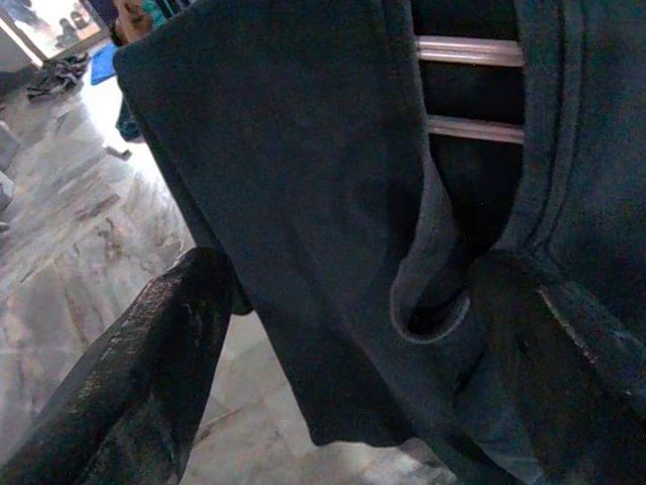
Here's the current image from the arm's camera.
1. Tell me which of the black cloth at pixel (333, 233) and the spot at pixel (572, 464) sits nearer to the lens.
The spot at pixel (572, 464).
